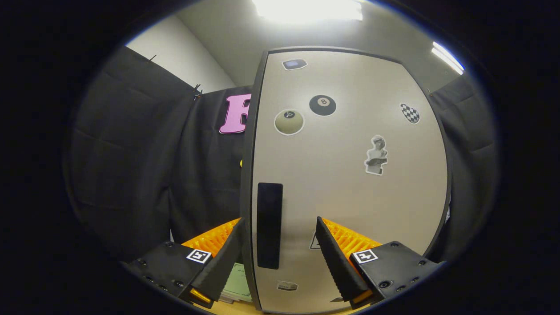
the spot at pixel (226, 143) distance to camera: 722 millimeters.
distance from the spot at pixel (270, 238) to the spot at pixel (226, 143): 665 millimeters.
range to the spot at pixel (314, 197): 164 millimeters.
real distance the spot at pixel (395, 147) to the spot at pixel (378, 216): 114 millimeters.
the spot at pixel (395, 147) depth (from camera): 157 millimeters.
sensor-to-spot at pixel (378, 216) distance: 141 millimeters.
